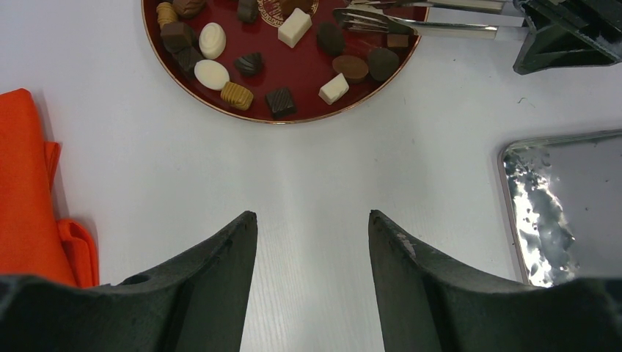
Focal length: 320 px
Q: From this photo, how wide is the chocolate seen at (331, 40), in cm? Reply in plain English.
A: It measures about 2.8 centimetres.
Q: How far is it from the orange cloth seen at (48, 249) over to the chocolate seen at (331, 40), in cm? Reply in plain English.
A: Somewhere around 34.3 centimetres.
